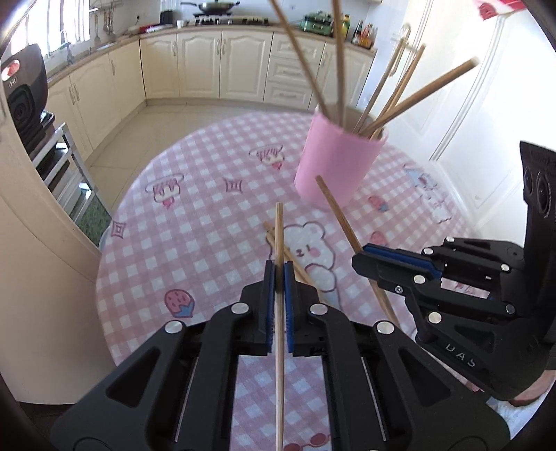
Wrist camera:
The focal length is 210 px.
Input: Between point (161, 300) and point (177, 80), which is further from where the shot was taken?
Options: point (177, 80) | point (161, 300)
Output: point (177, 80)
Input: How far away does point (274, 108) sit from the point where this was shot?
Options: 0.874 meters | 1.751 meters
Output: 1.751 meters
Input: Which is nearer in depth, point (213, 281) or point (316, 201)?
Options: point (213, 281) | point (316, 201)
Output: point (213, 281)
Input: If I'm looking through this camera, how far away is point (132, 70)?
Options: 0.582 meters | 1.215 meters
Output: 1.215 meters
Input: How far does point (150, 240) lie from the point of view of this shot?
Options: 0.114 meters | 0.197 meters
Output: 0.197 meters
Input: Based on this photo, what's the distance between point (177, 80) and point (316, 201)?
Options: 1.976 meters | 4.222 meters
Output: 1.976 meters
